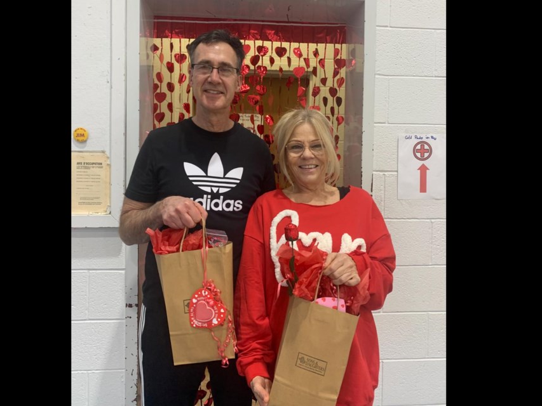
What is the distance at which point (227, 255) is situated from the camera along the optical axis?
121cm

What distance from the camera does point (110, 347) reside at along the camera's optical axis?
1.74 meters

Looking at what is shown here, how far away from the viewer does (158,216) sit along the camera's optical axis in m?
1.25

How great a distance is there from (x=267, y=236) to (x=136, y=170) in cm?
55

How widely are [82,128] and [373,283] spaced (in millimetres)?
1403

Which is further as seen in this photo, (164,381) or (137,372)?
(137,372)

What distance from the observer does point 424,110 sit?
1.88 metres

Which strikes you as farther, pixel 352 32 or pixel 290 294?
pixel 352 32

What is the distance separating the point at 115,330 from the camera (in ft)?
5.71

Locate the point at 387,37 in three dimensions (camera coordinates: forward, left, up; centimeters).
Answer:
(184, -56, 79)

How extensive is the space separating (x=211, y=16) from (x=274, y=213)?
1.13 meters

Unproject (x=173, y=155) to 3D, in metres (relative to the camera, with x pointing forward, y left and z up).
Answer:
(1.39, 0.36, 0.18)

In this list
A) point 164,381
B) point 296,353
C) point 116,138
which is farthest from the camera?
point 116,138

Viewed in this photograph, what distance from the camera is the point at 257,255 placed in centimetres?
129

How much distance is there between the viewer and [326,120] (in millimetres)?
1381

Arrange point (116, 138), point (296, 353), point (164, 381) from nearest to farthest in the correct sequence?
point (296, 353) → point (164, 381) → point (116, 138)

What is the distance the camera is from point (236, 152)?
1.43m

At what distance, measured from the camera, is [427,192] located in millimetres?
1899

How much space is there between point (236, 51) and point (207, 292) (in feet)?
2.93

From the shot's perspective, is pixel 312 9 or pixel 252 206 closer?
pixel 252 206

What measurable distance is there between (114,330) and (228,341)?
788mm

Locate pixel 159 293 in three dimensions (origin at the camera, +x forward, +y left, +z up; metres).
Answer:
(1.40, 0.41, -0.34)

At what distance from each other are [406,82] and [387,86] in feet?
0.33
